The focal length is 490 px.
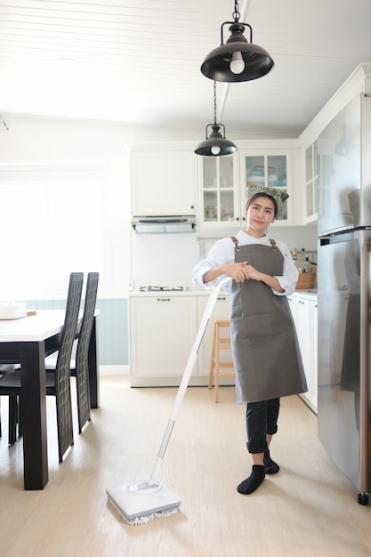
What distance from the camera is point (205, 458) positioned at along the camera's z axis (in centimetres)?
272

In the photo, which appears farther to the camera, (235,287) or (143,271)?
(143,271)

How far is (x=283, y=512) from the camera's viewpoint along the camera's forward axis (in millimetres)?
2082

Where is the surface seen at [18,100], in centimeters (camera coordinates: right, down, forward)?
(-156, -166, 457)

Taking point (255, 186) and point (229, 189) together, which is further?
point (229, 189)

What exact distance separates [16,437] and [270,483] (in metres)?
1.61

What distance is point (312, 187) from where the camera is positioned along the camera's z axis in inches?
166

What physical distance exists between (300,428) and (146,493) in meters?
1.45

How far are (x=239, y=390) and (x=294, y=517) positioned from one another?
0.57 meters

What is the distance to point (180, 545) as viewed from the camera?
1.83 m

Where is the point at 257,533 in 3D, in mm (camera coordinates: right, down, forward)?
(281, 994, 1916)

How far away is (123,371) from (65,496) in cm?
283

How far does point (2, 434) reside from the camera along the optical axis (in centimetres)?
321

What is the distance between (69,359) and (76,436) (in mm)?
541

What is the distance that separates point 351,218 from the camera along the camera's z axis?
2.16 meters

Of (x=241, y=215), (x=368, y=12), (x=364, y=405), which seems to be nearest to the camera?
(x=364, y=405)

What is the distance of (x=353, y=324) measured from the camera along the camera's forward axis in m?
2.16

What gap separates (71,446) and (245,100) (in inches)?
120

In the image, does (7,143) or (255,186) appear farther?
(7,143)

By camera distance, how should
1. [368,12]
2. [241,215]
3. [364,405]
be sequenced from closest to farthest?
[364,405] → [368,12] → [241,215]

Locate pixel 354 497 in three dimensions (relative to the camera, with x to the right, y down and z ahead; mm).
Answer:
(763, 990, 2217)

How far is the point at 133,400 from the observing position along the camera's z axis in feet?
13.2

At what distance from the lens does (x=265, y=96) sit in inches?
159
